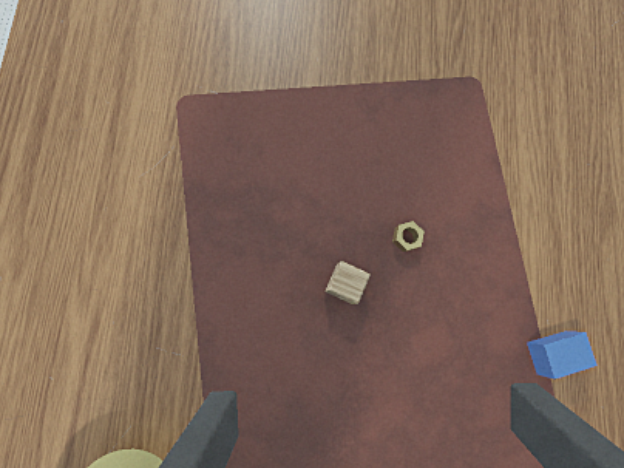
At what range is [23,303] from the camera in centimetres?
33.7

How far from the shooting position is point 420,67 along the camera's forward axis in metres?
0.417

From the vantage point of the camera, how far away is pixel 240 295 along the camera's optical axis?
13.88 inches

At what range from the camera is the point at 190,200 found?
366 millimetres

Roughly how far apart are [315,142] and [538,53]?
0.290 metres

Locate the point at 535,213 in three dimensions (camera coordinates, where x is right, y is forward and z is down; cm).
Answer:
(24.0, 39.5, -2.1)

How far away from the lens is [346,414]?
1.115 ft

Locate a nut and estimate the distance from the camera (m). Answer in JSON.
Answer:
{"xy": [413, 230], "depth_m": 0.371}

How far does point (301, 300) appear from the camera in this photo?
1.169 feet

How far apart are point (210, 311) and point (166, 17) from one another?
1.000 ft

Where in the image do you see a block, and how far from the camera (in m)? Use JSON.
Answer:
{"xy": [561, 354], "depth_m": 0.341}

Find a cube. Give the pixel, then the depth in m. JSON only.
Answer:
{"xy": [348, 283], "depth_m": 0.334}

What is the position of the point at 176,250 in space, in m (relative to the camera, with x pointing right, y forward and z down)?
(-0.124, 0.356, 0.016)

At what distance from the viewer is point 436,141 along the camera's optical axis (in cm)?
40.0

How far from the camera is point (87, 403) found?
0.325 meters
